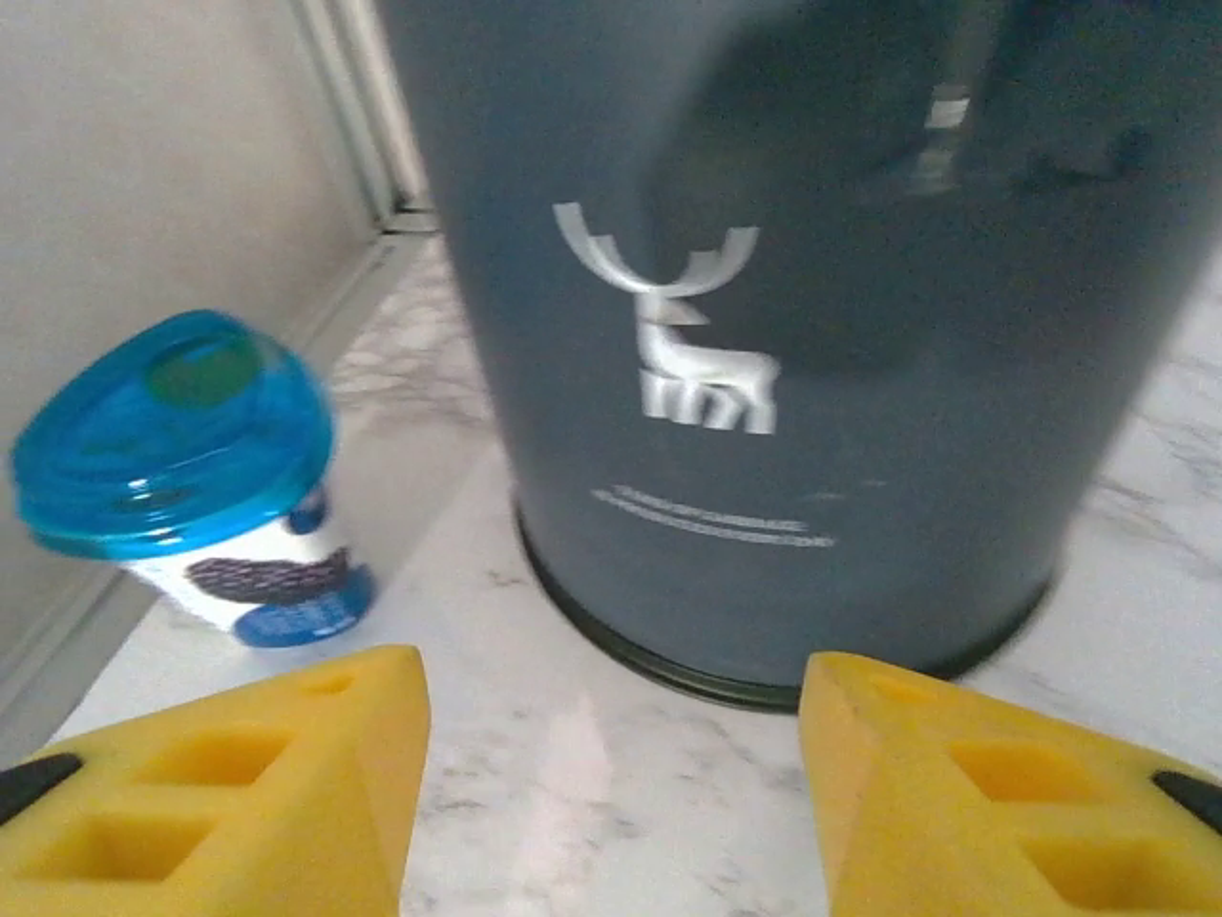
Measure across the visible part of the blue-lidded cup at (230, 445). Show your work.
Real span: about 9.2 cm
Edge pixels: (160, 590), (280, 343)
Apparent span = sqrt((280 - 160)^2 + (590 - 343)^2) = 275 px
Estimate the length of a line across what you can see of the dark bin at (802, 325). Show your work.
Real span: about 16.8 cm
Edge pixels: (480, 356), (1156, 356)
Apparent span = 1156 - 480 = 676 px
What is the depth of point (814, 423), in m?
0.16
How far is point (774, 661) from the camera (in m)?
0.24
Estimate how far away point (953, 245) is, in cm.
12.6
